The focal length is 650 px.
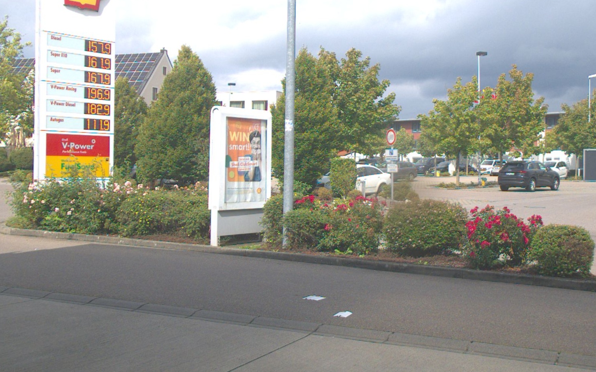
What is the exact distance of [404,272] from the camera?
968 centimetres

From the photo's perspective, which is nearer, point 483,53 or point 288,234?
point 288,234

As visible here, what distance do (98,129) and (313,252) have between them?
9145 millimetres

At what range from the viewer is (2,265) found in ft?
35.5

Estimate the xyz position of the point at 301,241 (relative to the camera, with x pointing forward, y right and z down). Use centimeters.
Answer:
(1174, 7, 95)

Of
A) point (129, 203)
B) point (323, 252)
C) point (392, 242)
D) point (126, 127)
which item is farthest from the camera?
point (126, 127)

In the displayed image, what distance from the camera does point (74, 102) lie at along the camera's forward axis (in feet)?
57.4

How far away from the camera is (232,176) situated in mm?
13254

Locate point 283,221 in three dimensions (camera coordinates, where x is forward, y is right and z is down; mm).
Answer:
(12406, -267, 638)

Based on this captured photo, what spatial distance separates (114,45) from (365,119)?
15.2 metres

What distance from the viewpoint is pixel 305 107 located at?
86.6 feet

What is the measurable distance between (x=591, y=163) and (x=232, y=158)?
4315 cm

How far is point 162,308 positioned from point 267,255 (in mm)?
3946

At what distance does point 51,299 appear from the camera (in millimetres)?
8140

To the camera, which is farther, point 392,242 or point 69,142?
point 69,142

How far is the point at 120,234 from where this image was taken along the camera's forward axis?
1439cm

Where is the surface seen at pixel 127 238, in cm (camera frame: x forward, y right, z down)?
(1348, -345, 101)

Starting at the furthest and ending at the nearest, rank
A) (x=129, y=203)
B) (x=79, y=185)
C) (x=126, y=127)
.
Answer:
1. (x=126, y=127)
2. (x=79, y=185)
3. (x=129, y=203)

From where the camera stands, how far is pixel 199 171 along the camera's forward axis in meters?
32.6

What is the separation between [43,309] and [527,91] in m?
38.6

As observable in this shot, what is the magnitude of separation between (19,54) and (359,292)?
6094 centimetres

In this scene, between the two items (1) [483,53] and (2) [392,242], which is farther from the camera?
(1) [483,53]

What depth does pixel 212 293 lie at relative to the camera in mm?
8174
